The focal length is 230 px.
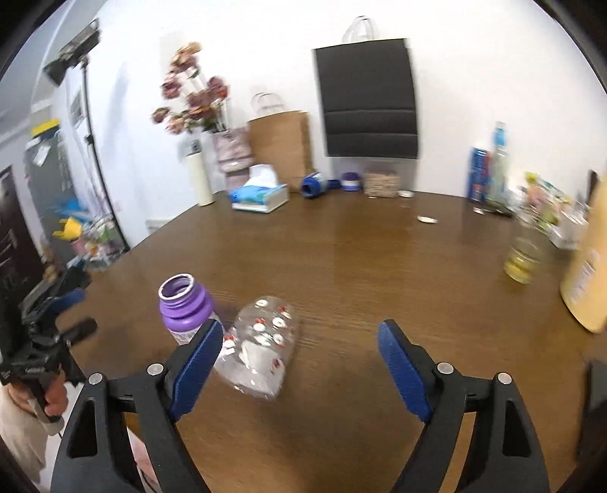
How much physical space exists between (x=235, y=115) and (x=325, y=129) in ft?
1.28

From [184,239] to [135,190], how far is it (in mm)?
1048

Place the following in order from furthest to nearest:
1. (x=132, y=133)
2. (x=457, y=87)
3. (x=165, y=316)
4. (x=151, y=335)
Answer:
(x=132, y=133), (x=457, y=87), (x=151, y=335), (x=165, y=316)

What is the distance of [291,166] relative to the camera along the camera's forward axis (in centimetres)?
69.5

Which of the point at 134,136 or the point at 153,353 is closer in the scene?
the point at 153,353

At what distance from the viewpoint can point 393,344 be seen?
9.2 cm

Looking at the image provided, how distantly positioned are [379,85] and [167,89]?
610 millimetres

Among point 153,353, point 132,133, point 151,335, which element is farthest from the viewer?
point 132,133

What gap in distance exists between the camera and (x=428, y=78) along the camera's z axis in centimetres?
44.3

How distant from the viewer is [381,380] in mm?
207

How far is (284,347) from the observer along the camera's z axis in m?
0.21

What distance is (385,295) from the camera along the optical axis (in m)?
0.31

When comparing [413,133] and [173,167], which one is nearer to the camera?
[413,133]

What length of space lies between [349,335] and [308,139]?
0.63 metres

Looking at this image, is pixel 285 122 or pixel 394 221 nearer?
pixel 394 221

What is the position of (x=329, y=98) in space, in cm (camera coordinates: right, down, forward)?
(7.7, -41.6, 50.1)

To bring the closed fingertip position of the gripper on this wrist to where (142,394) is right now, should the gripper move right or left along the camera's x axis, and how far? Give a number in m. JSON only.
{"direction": "left", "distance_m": 0.052}

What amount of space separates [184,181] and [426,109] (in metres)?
1.06

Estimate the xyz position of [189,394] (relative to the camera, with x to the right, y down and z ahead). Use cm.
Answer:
(-4.0, 5.0, 6.7)

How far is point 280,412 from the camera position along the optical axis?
0.633 feet

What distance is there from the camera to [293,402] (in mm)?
201

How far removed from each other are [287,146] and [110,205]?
82.9 centimetres

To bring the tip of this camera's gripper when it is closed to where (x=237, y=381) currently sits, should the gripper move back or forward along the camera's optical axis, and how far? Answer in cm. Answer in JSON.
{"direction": "forward", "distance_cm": 7.0}

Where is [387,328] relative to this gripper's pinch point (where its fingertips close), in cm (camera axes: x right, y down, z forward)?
(4.1, -0.3, -2.8)

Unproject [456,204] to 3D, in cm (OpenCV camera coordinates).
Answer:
(45.0, -15.2, 54.8)

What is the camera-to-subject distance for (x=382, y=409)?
180 millimetres

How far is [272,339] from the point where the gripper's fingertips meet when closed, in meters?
0.09
